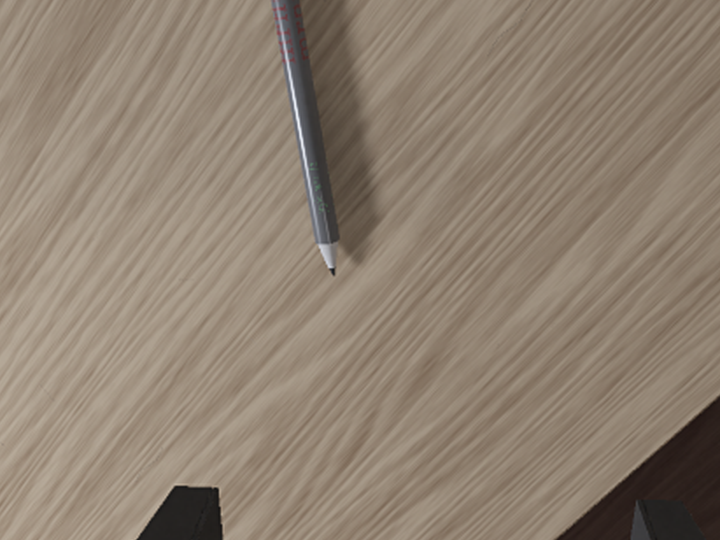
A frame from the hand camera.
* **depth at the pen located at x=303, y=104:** 20.8 cm
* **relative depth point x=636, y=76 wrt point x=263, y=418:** -5.3 cm
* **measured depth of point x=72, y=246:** 23.8 cm
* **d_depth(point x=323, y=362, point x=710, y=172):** 3.5 cm
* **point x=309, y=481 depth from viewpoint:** 26.3 cm
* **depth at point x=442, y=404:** 24.7 cm
